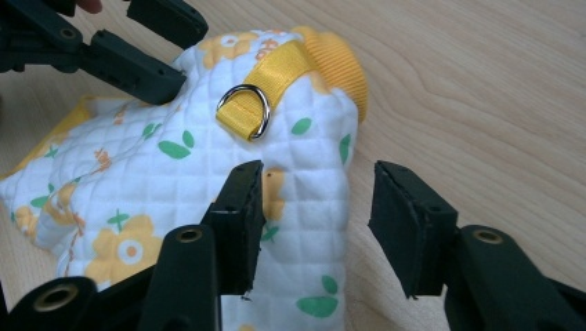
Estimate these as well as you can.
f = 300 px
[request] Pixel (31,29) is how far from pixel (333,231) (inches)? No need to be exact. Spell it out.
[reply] Five inches.
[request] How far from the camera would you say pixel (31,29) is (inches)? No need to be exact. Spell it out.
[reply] Five inches.
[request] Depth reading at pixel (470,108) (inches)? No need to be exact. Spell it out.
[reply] Seven inches.
